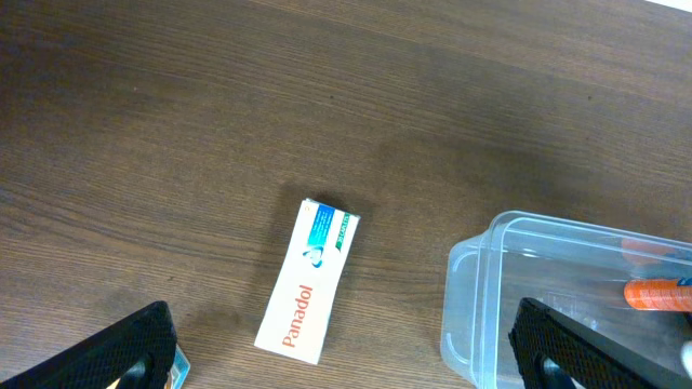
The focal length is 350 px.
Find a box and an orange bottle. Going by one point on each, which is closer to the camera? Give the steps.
Box: at (292, 333), depth ≈ 27.1 cm
Orange bottle: at (652, 295), depth ≈ 31.2 cm
Depths: 27.1 < 31.2
Closer: box
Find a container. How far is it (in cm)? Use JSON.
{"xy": [566, 263], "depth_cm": 34.6}
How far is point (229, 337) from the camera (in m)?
0.29
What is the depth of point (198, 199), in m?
0.31
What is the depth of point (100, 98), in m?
0.32
